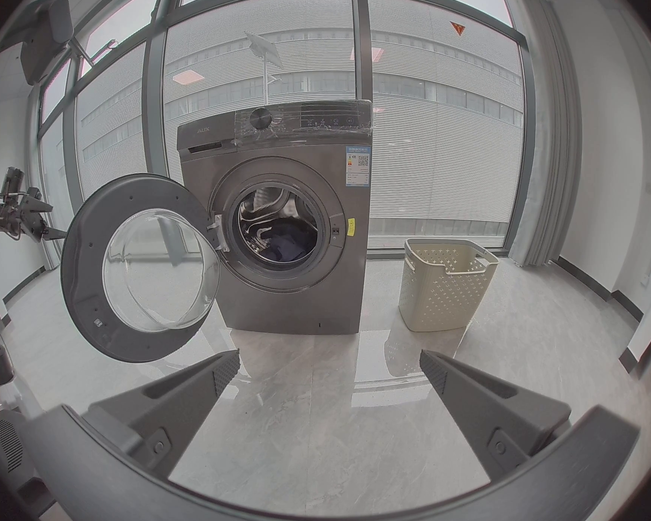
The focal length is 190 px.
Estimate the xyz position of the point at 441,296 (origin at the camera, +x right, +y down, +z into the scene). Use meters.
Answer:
(0.448, 0.143, 0.682)

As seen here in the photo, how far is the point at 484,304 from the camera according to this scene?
0.900m

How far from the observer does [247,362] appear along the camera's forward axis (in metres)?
0.670

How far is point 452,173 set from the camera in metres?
1.150

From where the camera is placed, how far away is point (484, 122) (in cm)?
94.5

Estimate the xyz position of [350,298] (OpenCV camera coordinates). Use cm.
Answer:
(9.0, 13.6, 69.4)

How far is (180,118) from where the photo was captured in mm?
976

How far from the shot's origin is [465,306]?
70.5 centimetres

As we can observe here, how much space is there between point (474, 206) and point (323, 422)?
5.553ft

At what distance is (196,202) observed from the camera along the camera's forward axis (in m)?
0.484

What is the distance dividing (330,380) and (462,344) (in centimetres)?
57.9

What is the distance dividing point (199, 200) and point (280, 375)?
0.658m

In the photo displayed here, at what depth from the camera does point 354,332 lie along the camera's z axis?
78.2 centimetres

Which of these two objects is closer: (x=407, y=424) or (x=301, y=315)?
(x=407, y=424)

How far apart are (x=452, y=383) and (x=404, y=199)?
136.1 cm

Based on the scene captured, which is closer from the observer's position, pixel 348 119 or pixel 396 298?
pixel 348 119

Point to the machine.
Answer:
[286,214]

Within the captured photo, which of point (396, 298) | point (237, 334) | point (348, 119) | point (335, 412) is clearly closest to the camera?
point (348, 119)
